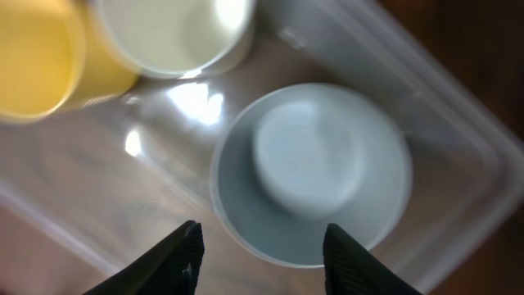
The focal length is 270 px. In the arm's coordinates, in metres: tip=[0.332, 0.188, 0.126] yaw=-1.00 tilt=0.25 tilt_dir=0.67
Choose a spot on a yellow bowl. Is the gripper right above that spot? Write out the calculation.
Yellow bowl: pixel (62, 73)
Where the gripper would land: (264, 158)
Offset right in the picture ~ -0.133 m
Offset up in the picture ~ 0.067 m
Picture right, in the arm's axes = (cos(yaw), sin(yaw)) = (cos(-1.00), sin(-1.00)) = (0.540, -0.841)
Picture up, in the arm's axes = (-sin(yaw), cos(yaw)) = (0.841, 0.540)
Move = offset right * picture right + offset up * picture up = -0.133 * (0.540, -0.841) + 0.067 * (0.841, 0.540) = (-0.015, 0.148) m
Goal = tip + move = (0.332, 0.188) + (-0.015, 0.148) = (0.317, 0.336) m
Length of the move = sqrt((-0.015)**2 + 0.148**2) = 0.149 m
Lined up (within 0.02 m)? 0.149 >= 0.02, so no
